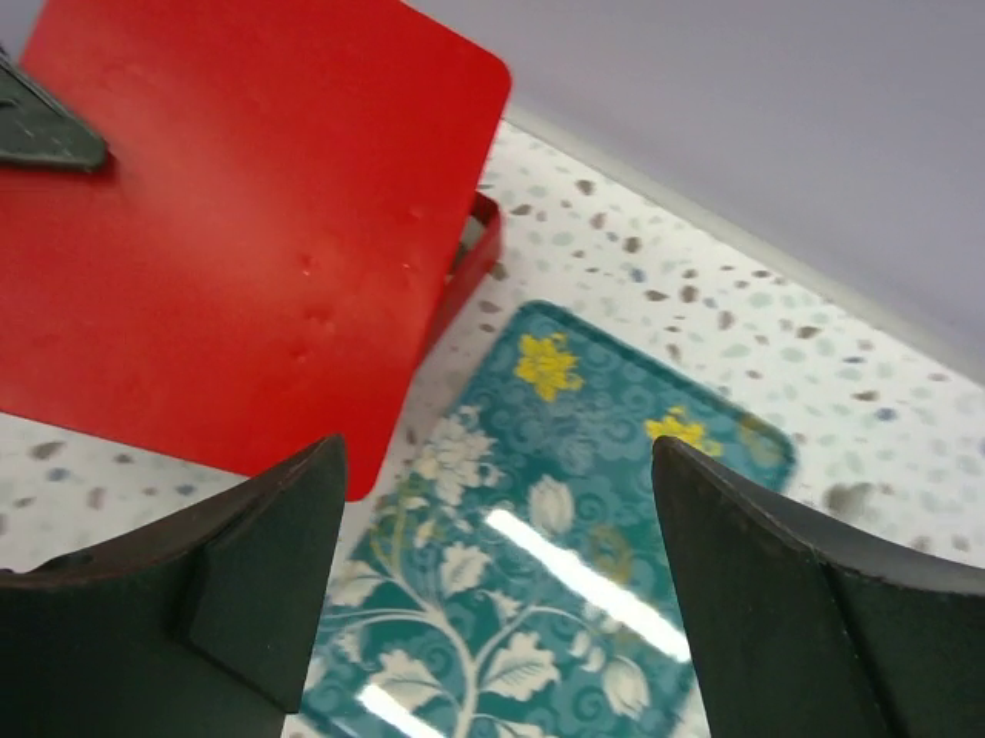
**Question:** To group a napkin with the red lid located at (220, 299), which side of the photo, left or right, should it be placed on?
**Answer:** left

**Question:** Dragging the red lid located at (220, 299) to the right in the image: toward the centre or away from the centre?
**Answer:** toward the centre

